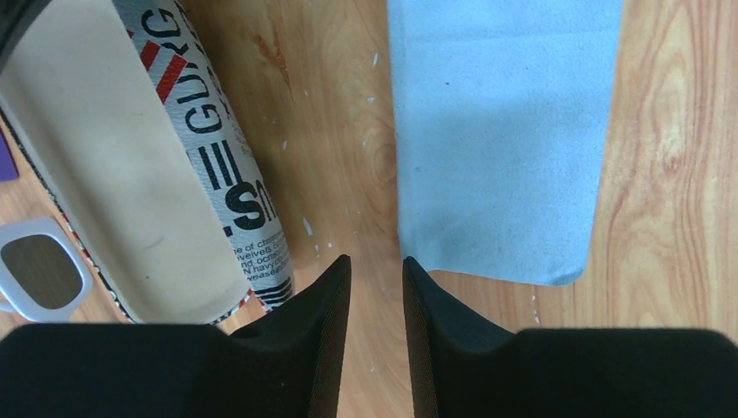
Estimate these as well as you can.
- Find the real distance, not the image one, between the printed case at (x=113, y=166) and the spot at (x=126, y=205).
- 0.7 inches.
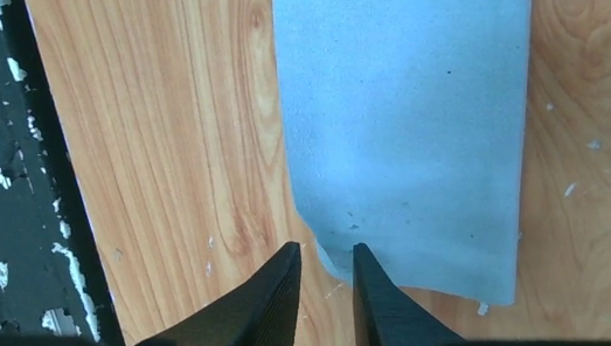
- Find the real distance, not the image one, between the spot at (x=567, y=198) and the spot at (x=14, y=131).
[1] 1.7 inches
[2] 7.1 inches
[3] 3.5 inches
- 2
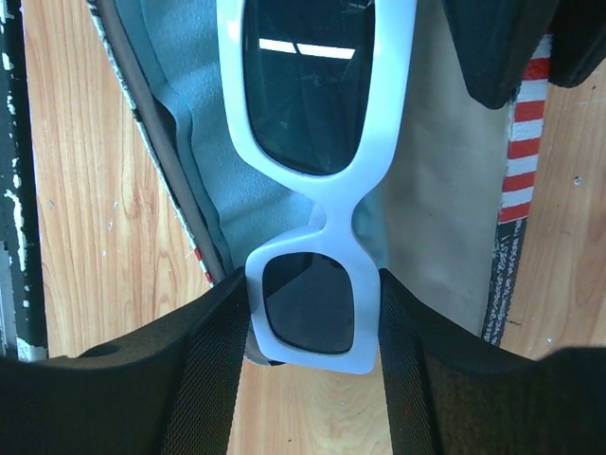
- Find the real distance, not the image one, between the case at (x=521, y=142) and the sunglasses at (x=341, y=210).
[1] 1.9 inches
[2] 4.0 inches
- 1
